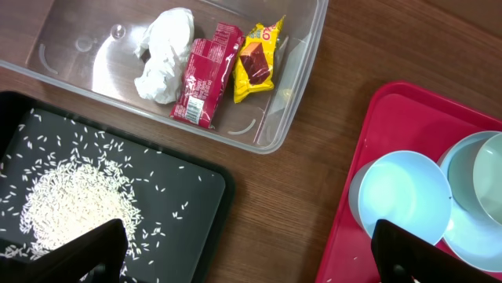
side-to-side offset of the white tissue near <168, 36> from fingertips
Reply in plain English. Maybe 91 mm to the left.
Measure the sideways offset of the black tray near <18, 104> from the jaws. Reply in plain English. 262 mm to the left, more or less.
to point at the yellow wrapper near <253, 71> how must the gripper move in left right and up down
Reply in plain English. You'd go 3 mm to the right and 18 mm up.
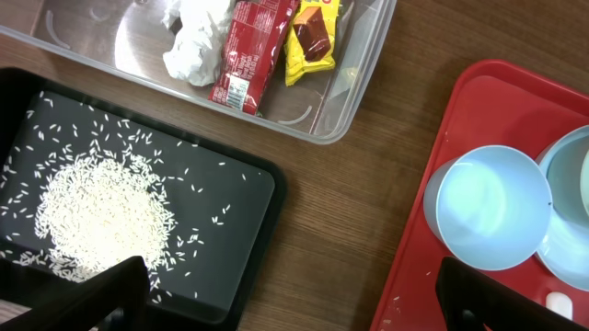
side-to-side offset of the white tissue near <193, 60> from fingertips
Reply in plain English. Maybe 83 mm to the left.
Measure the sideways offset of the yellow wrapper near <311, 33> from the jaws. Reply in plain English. 15 mm to the right, more or less.
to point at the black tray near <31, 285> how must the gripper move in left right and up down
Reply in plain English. You'd go 247 mm to the left and 150 mm down.
